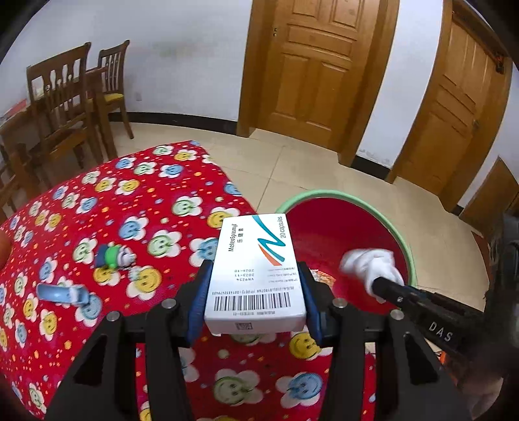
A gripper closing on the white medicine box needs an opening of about 0.048 metres.
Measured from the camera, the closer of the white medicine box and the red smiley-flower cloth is the white medicine box.
